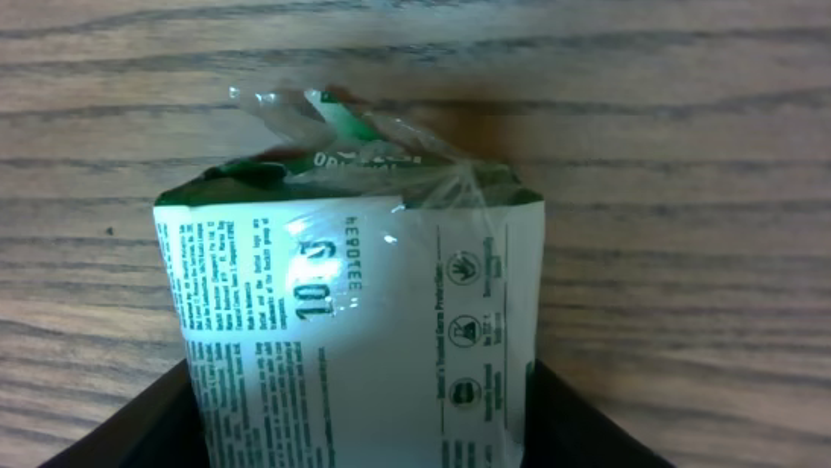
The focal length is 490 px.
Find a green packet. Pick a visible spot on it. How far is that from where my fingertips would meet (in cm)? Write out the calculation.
Where the fingertips would meet: pixel (356, 373), depth ≈ 9.5 cm
Green packet: pixel (353, 248), depth ≈ 6.5 cm
Ahead = object depth − fingertip depth = 6.5 − 9.5 = -3.0 cm
Right of the fingertips ≈ 0.0 cm
Down from the fingertips ≈ -2.7 cm
Total distance = √(ahead² + right² + down²) = √((-3.0)² + 0.0² + (-2.7)²) = 4.0 cm
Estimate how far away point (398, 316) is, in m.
0.067
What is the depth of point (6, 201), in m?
0.101
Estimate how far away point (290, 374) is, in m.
0.068
